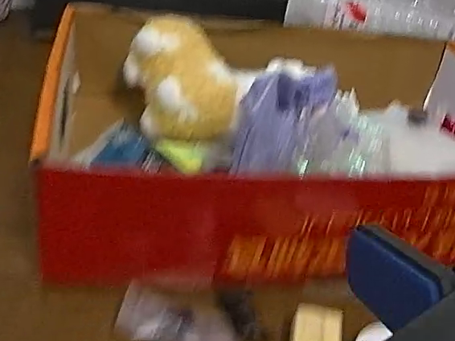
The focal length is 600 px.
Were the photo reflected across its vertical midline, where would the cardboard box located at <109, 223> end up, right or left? right
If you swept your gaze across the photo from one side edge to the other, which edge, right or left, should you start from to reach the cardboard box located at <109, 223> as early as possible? left
